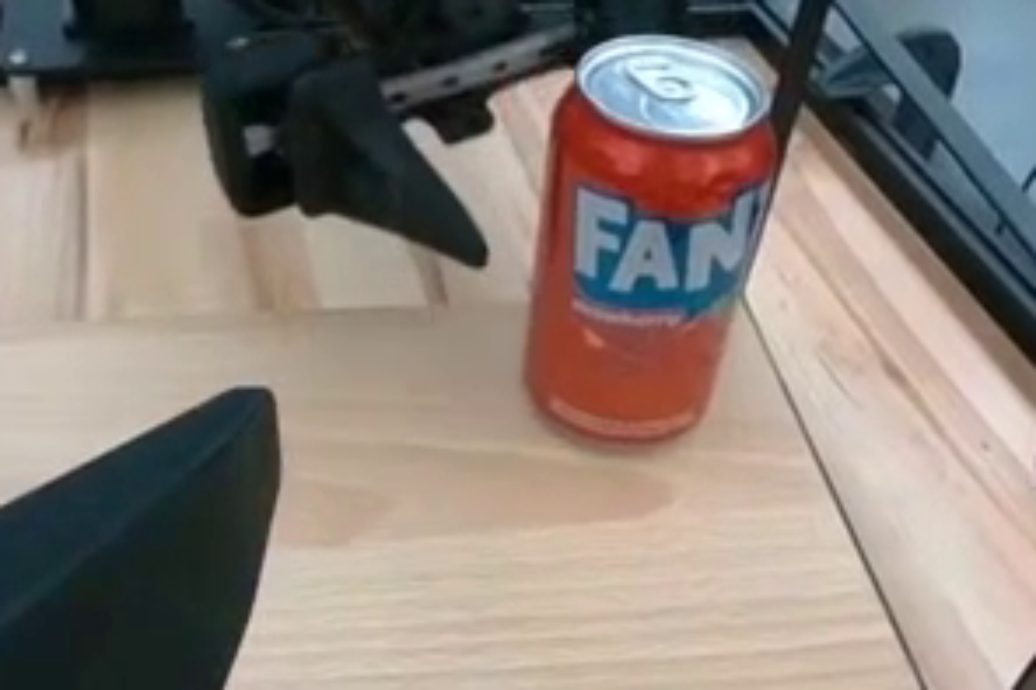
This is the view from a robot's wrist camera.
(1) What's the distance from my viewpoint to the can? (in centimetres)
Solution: about 29.9 cm
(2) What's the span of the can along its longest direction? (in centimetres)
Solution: about 12.5 cm
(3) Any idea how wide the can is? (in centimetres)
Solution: about 6.0 cm
